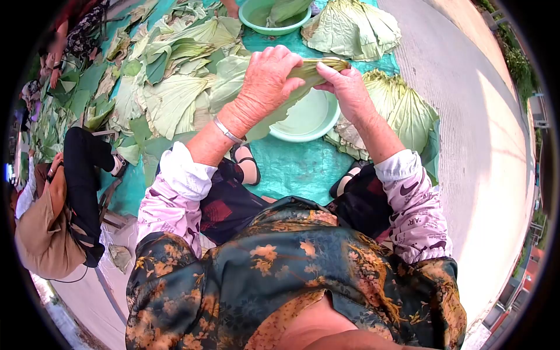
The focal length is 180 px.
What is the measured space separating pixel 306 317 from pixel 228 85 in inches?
16.01

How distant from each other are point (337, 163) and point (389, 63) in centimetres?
67.8

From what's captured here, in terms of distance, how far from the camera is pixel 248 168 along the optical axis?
25.72 inches

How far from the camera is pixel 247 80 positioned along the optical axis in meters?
0.239

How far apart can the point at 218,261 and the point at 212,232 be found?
0.161 meters

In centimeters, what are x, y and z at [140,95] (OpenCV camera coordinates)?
(-63.2, -35.4, 55.8)

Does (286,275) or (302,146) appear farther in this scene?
(302,146)

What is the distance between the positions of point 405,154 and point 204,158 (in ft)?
1.032

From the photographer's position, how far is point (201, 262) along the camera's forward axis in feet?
0.625

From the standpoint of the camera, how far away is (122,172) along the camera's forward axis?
26.88 inches

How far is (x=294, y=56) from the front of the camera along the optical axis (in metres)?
0.220

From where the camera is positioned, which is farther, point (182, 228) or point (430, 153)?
point (430, 153)

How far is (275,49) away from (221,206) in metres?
0.318

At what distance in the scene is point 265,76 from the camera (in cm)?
21.8

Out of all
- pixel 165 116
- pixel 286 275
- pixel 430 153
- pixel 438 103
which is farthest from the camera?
pixel 438 103

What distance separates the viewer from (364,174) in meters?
0.386

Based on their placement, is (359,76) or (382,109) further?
(382,109)

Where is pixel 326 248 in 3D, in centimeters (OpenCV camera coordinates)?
(7.0, 11.4, 25.0)

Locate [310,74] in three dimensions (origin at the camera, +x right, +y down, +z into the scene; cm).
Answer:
(5.0, -16.9, 26.8)

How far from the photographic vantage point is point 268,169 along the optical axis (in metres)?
0.735

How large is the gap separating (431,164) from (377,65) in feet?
1.921

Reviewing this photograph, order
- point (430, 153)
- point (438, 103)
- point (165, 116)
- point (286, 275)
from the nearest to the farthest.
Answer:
1. point (286, 275)
2. point (430, 153)
3. point (165, 116)
4. point (438, 103)

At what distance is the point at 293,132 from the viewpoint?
2.442ft
